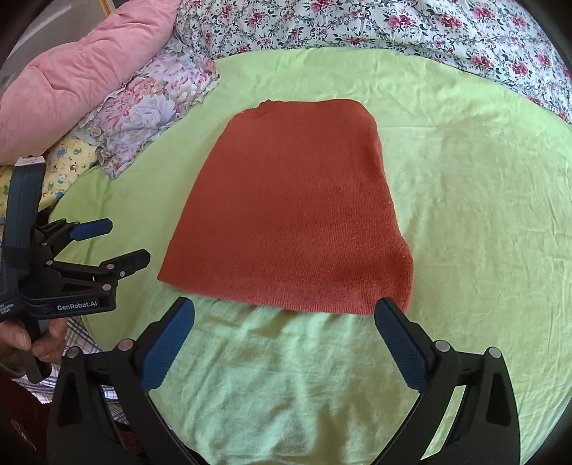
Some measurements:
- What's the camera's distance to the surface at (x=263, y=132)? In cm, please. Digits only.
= 28.2
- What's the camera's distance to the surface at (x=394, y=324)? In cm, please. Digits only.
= 8.4
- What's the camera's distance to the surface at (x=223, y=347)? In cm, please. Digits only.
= 17.6
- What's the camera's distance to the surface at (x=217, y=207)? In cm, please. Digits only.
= 21.9
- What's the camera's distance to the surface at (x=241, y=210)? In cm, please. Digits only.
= 20.9
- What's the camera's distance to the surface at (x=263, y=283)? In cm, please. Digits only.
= 16.9
